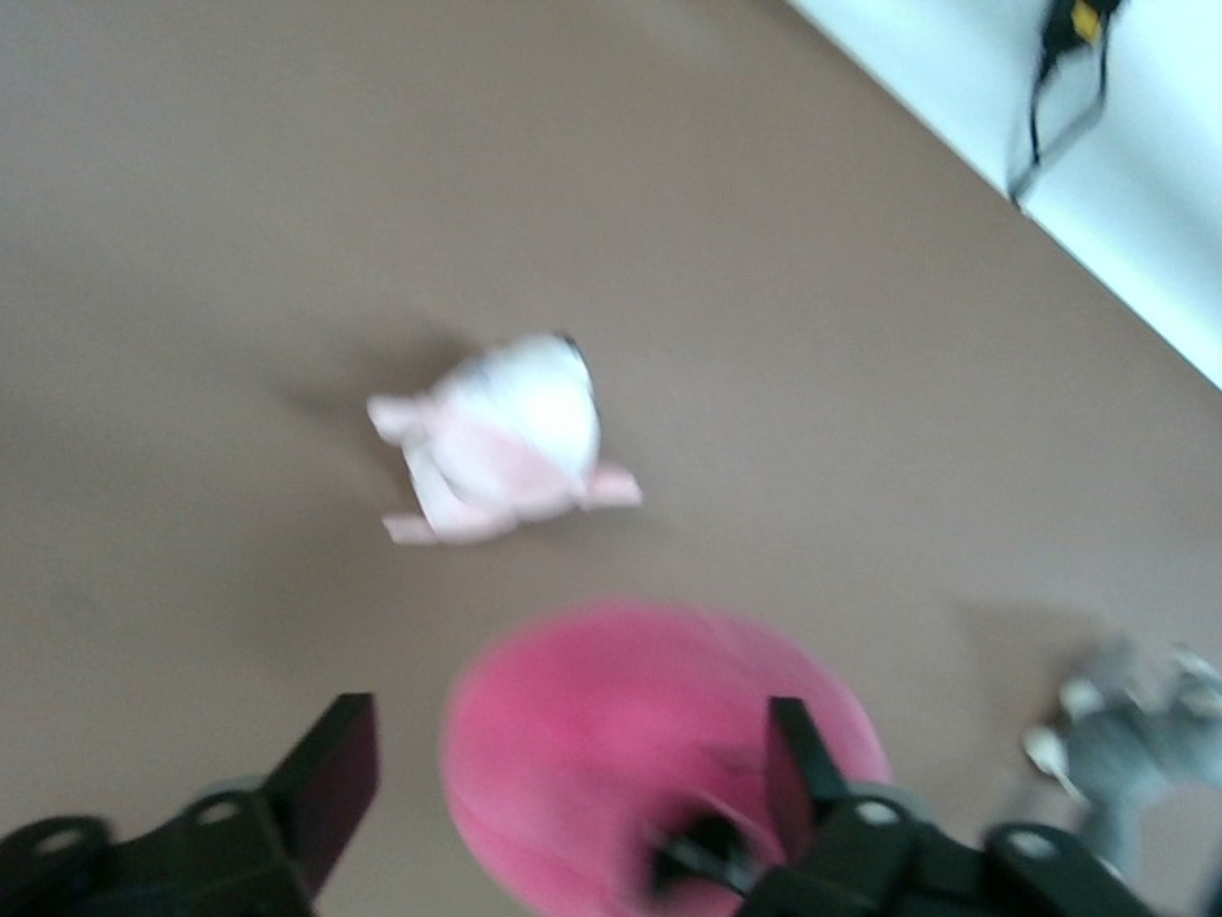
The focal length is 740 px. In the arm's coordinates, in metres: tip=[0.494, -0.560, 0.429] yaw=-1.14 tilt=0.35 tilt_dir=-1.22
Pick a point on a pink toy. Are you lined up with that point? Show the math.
Pink toy: pixel (608, 725)
Going straight down, the gripper lands at: (565, 737)
Error right in the picture: about 0.009 m
Error up in the picture: about 0.003 m
Picture right, in the arm's axes = (cos(yaw), sin(yaw)) = (cos(-1.14), sin(-1.14)) = (0.418, -0.909)
Picture up, in the arm's axes = (-sin(yaw), cos(yaw)) = (0.909, 0.418)
Move = error right * picture right + error up * picture up = 0.009 * (0.418, -0.909) + 0.003 * (0.909, 0.418) = (0.006, -0.007) m
New position = tip + move = (0.494, -0.560) + (0.006, -0.007) = (0.500, -0.567) m
Distance to move = sqrt(0.006^2 + (-0.007)^2) = 0.009 m
Lined up (within 0.02 m)? 0.009 < 0.02, so yes
